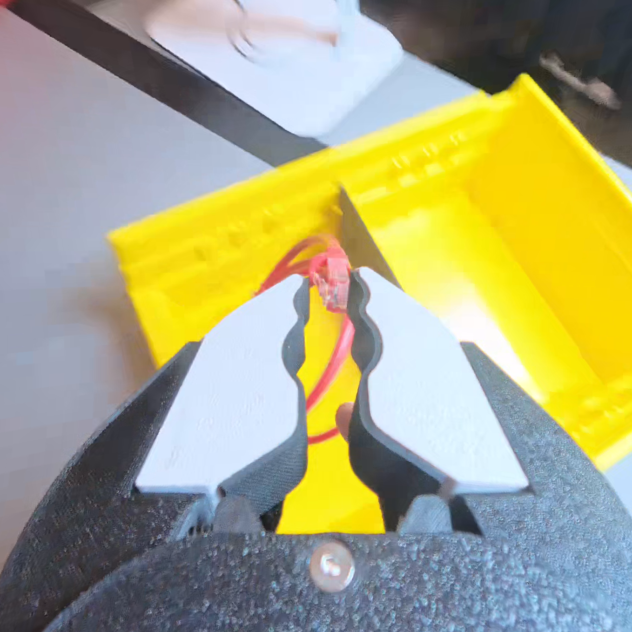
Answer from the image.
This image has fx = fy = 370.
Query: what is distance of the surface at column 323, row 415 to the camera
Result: Approximately 27.0 centimetres.
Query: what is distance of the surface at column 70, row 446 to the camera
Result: Approximately 27.0 centimetres.
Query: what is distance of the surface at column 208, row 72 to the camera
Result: Approximately 36.4 centimetres.
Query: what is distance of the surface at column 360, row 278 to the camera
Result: Approximately 11.9 centimetres.
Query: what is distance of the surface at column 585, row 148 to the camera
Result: Approximately 22.0 centimetres.
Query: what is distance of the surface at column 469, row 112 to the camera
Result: Approximately 23.4 centimetres.
